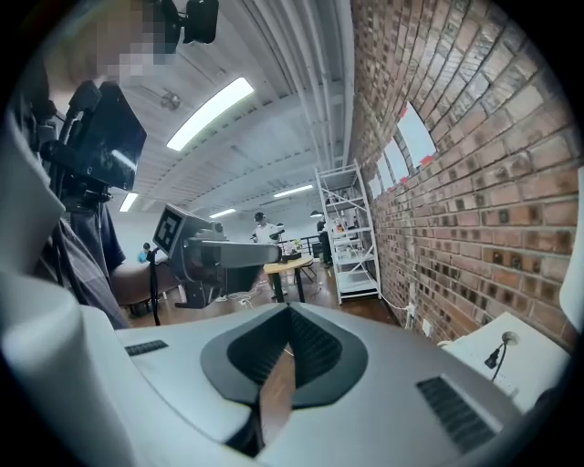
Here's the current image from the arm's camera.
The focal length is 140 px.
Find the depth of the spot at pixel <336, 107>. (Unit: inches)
59.9 in.

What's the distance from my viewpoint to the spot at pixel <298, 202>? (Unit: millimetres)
4768 mm.

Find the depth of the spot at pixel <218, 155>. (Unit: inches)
93.6 in.

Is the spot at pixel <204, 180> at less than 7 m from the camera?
Yes.

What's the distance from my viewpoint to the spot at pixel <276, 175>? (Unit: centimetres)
332.7 cm.

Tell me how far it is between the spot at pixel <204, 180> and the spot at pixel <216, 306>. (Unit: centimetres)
300.4 cm.

